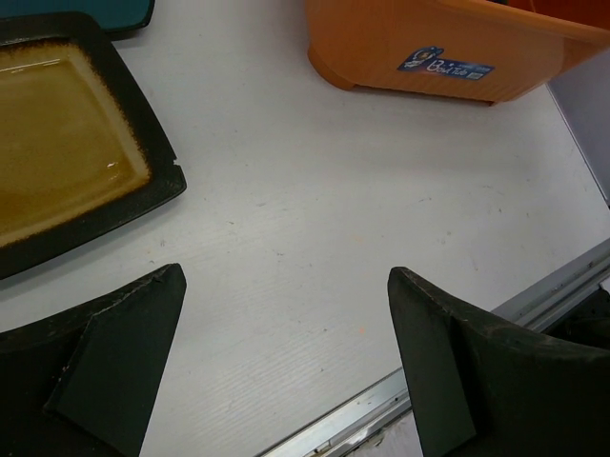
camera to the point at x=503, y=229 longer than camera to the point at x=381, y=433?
yes
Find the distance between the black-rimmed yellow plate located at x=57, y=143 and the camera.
about 31.5 cm
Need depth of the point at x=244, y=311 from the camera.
about 34.5 cm
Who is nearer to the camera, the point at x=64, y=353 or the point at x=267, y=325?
the point at x=64, y=353
